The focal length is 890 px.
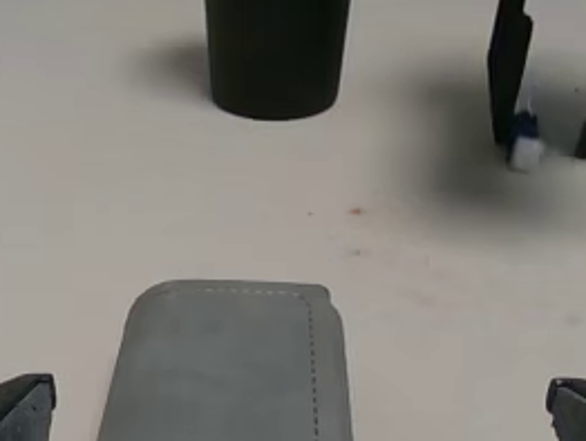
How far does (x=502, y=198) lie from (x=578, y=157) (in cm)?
5.3

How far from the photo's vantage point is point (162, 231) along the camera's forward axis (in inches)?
12.42

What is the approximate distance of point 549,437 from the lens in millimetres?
230

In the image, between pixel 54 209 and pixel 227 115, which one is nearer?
pixel 54 209

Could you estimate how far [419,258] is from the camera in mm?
306

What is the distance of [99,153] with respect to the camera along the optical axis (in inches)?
14.64

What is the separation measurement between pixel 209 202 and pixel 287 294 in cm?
11.1

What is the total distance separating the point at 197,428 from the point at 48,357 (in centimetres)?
7.9

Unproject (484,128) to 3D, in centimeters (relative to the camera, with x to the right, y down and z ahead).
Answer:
(8.4, -4.0, 40.5)

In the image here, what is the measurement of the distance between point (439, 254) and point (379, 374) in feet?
0.236

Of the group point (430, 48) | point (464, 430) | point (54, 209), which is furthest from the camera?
point (430, 48)

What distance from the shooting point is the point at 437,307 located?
28.0 cm

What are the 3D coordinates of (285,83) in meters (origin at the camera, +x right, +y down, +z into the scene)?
(-0.004, -0.060, 0.398)

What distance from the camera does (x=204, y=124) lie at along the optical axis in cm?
40.0

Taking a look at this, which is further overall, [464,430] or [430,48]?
[430,48]

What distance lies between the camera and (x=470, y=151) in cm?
38.3

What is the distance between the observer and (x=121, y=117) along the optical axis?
15.98 inches

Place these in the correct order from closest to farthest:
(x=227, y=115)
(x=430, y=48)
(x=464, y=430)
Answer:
(x=464, y=430)
(x=227, y=115)
(x=430, y=48)

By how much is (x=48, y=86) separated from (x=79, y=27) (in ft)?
0.311

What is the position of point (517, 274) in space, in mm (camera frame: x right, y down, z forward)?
(74, 18, 299)

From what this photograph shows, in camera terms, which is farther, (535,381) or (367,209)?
(367,209)

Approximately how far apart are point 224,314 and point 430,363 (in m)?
0.067

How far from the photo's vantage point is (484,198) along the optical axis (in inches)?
13.65
